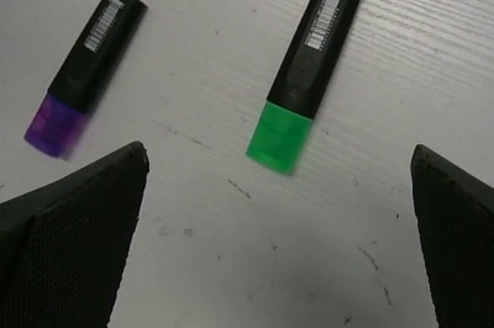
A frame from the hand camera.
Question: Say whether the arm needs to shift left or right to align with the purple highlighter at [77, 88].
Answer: left

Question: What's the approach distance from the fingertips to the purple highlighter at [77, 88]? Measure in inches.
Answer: 3.8

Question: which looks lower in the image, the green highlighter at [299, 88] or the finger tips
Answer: the finger tips

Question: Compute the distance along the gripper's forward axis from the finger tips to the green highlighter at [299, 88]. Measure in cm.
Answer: 8.1

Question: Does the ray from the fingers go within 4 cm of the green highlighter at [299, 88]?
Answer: no

